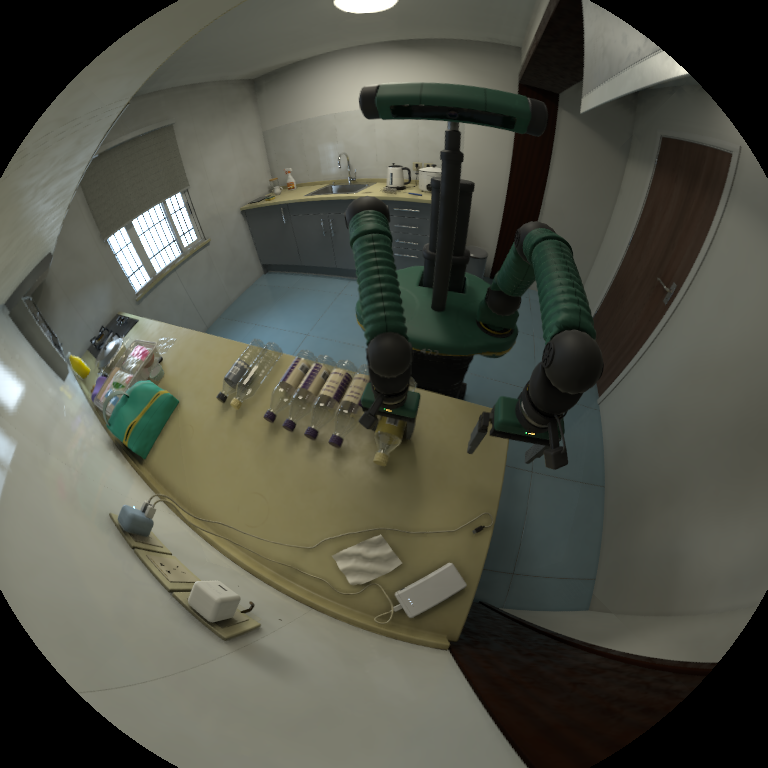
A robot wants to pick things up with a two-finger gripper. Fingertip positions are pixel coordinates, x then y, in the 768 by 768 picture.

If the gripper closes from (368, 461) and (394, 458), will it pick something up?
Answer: Yes

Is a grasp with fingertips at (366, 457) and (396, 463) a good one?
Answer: Yes

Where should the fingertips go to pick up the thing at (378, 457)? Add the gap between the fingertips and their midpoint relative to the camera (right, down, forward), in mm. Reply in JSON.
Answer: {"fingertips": [[366, 458], [396, 465]], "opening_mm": 70, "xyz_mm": [-6, 176, 575]}

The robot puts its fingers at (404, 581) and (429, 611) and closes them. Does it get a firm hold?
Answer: Yes

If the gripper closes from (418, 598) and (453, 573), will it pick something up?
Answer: No

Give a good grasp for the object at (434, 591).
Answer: [[416, 575], [436, 607]]

